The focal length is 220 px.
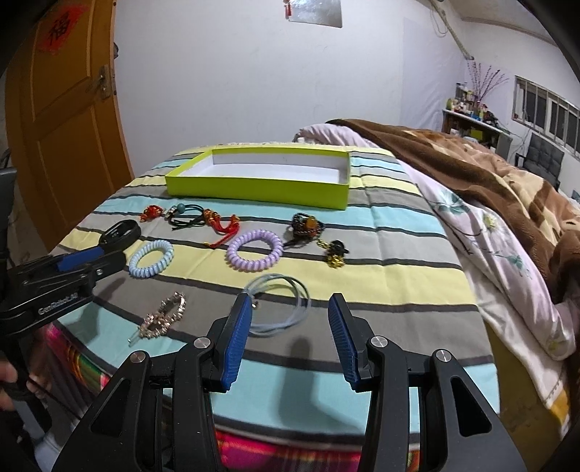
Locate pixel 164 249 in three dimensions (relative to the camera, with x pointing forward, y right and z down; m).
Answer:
(0.212, -0.132, 0.006)

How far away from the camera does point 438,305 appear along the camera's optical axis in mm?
148

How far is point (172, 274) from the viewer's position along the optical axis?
188mm

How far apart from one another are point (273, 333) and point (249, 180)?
192mm

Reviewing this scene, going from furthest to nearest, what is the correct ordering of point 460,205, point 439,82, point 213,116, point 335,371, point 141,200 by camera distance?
point 439,82 → point 213,116 → point 460,205 → point 141,200 → point 335,371

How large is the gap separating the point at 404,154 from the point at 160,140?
1.34 meters

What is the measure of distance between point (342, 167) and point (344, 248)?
0.721 ft

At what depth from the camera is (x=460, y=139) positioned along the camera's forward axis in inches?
36.54

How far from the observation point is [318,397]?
0.10 meters

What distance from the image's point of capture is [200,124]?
1.16 metres

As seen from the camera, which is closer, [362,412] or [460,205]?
[362,412]

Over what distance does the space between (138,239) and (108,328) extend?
13.2cm

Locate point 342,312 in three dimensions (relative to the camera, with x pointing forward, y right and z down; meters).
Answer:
(0.096, 0.025, 0.031)

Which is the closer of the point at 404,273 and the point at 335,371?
the point at 335,371

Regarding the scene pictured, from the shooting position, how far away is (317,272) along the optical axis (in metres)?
0.19

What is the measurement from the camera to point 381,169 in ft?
1.21

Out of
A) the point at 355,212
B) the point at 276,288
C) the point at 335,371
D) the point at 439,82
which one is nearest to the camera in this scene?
the point at 335,371

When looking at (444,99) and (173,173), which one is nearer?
(173,173)

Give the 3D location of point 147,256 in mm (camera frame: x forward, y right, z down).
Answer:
(208, -153, 14)

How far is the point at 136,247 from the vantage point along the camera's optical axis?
0.22m

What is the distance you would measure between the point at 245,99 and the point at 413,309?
142.1 centimetres

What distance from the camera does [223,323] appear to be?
0.09 m

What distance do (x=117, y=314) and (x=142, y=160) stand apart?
1.43 m
